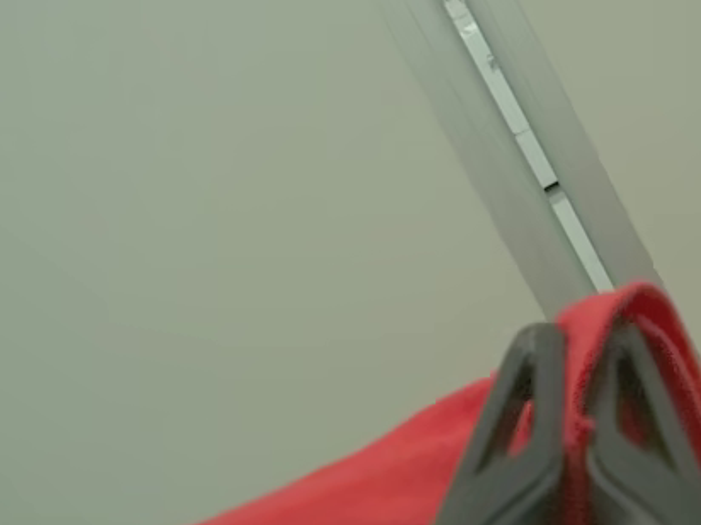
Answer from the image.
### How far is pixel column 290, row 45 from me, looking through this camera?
0.603 metres

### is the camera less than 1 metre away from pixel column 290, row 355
Yes

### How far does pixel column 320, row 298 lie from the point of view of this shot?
0.627 metres

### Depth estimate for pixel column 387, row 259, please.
0.599 metres

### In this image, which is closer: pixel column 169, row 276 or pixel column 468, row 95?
Pixel column 468, row 95

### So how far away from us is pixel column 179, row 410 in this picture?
0.697 metres

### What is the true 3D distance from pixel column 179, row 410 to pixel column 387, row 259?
0.218 metres

